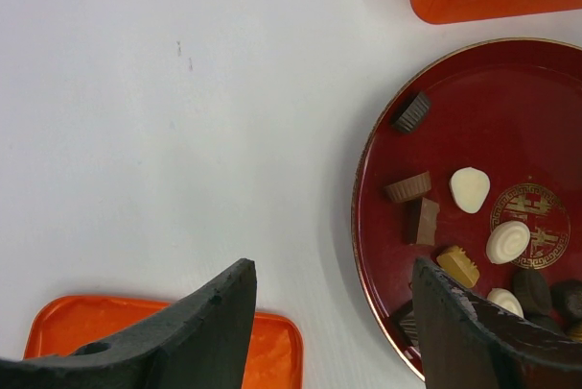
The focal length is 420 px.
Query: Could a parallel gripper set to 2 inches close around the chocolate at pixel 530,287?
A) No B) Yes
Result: B
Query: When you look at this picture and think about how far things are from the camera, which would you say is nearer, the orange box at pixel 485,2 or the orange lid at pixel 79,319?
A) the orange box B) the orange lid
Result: B
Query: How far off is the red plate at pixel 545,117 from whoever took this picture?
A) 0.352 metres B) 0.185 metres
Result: A
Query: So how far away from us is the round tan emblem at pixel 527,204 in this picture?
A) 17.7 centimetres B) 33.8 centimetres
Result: B
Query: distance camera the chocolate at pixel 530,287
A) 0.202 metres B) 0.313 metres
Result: B
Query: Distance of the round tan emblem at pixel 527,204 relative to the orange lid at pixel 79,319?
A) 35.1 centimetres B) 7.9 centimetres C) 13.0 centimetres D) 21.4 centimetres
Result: A
